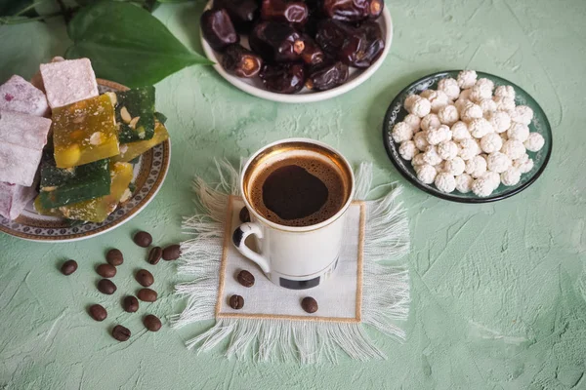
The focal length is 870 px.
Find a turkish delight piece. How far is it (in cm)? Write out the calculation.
Location: (97, 204)
Edges: (43, 214), (132, 177)
Size in the image = √((132 - 43)² + (214 - 177)²) = 96 px
Physical size ≈ 5.6 cm
Distance = focal length × physical size / size in the image = 870 × 5.6 / 96 = 50.8 cm
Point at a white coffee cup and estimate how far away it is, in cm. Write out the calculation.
Location: (293, 242)
Edges: (291, 287), (297, 138)
Size in the image = √((297 - 291)² + (287 - 138)²) = 149 px
Physical size ≈ 8.2 cm
Distance = focal length × physical size / size in the image = 870 × 8.2 / 149 = 47.9 cm
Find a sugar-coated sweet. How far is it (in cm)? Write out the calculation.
Location: (68, 82)
Edges: (44, 85), (95, 78)
Size in the image = √((95 - 44)² + (85 - 78)²) = 51 px
Physical size ≈ 3.0 cm
Distance = focal length × physical size / size in the image = 870 × 3.0 / 51 = 51.2 cm
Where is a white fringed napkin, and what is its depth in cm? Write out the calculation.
Location: (282, 305)
Edges: (177, 286), (407, 284)
Size in the image = √((407 - 177)² + (286 - 284)²) = 230 px
Physical size ≈ 13.5 cm
Distance = focal length × physical size / size in the image = 870 × 13.5 / 230 = 51.1 cm
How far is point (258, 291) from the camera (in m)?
0.508
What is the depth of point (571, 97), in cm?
59.1
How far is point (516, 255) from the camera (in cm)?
52.4
